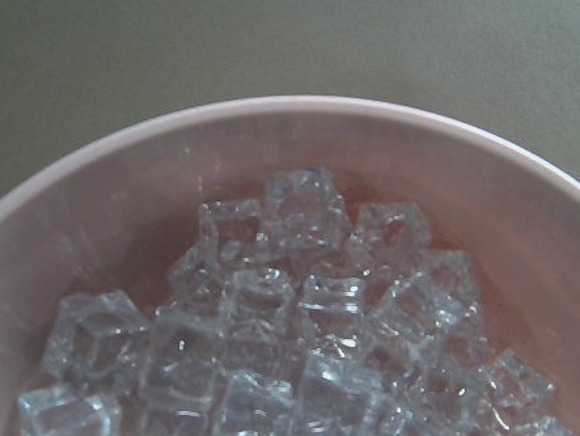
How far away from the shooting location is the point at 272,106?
0.151m

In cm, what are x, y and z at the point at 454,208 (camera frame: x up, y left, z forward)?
(0.3, -5.0, 18.2)

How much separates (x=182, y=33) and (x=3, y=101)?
0.071 meters

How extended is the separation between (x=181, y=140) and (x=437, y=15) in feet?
0.407

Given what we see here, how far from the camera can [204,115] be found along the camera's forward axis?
0.150 meters

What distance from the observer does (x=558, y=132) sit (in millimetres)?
231

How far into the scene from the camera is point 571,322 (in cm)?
18.1

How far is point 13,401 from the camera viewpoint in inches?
7.14

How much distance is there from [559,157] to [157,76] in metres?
0.155

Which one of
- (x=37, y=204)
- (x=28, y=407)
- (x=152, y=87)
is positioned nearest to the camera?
(x=37, y=204)

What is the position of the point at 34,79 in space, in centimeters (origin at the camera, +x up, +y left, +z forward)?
(5.1, 9.5, 22.2)

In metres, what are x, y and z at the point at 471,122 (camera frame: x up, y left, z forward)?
(0.036, -0.069, 0.229)

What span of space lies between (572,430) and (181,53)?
0.185 meters

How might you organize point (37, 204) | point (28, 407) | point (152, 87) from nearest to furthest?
point (37, 204) → point (28, 407) → point (152, 87)

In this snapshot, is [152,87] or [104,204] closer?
[104,204]

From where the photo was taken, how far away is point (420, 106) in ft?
0.748

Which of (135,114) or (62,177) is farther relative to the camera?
(135,114)

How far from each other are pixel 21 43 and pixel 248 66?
84 millimetres

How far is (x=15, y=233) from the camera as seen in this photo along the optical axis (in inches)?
5.80

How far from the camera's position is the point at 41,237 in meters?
0.157

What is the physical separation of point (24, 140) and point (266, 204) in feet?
0.337

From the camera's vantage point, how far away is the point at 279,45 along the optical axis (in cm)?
22.5
